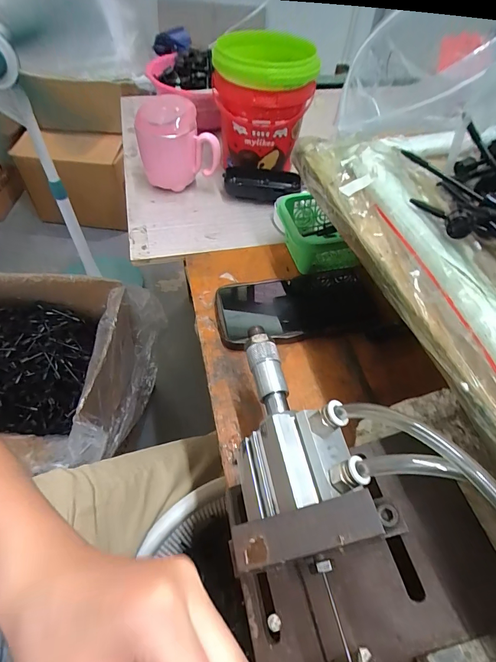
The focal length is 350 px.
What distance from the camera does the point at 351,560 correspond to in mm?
212

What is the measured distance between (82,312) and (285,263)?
62.0 cm

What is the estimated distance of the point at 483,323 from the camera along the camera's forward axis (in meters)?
0.181

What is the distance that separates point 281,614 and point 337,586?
0.120 feet

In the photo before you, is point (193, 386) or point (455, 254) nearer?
point (455, 254)

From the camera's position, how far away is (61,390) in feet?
2.482

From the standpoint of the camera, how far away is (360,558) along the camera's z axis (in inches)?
8.29

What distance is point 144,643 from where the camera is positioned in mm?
131

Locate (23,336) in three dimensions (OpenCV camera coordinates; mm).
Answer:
(-483, 11, 758)

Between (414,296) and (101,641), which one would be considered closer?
(101,641)

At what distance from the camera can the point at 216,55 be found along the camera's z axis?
17.40 inches

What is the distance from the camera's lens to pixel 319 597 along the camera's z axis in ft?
0.679

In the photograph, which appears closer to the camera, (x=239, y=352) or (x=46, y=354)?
(x=239, y=352)

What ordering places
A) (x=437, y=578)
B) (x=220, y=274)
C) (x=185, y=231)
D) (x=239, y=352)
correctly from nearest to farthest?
(x=437, y=578) < (x=239, y=352) < (x=220, y=274) < (x=185, y=231)

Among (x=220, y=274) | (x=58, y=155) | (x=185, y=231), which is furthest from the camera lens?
(x=58, y=155)

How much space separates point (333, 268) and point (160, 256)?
20.6cm

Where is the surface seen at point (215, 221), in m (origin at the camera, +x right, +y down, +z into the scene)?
(-0.043, -0.145, 0.470)

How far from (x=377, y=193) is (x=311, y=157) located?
0.080 meters

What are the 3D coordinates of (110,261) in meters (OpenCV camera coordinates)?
(-0.545, -0.274, 1.392)

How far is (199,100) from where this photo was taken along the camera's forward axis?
0.529m

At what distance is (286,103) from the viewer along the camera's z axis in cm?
43.3

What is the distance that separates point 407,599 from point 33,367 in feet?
2.564

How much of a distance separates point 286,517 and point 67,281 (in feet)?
2.458
